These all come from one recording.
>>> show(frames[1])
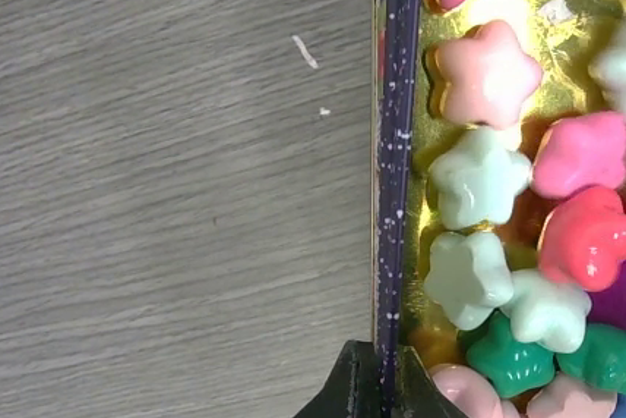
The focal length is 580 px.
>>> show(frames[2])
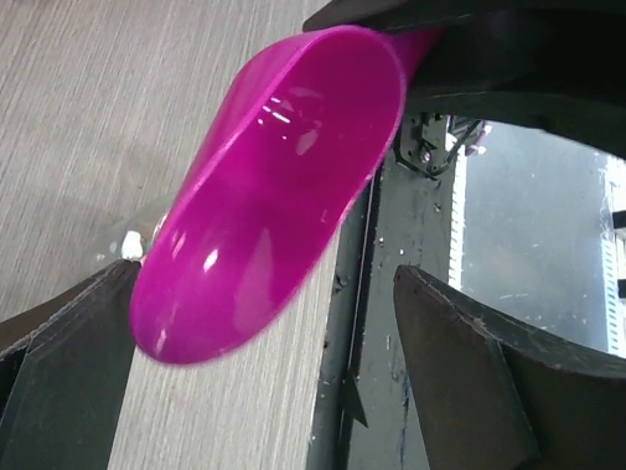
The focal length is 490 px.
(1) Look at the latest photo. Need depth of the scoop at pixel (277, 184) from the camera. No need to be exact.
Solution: The depth at the scoop at pixel (277, 184) is 168 millimeters.
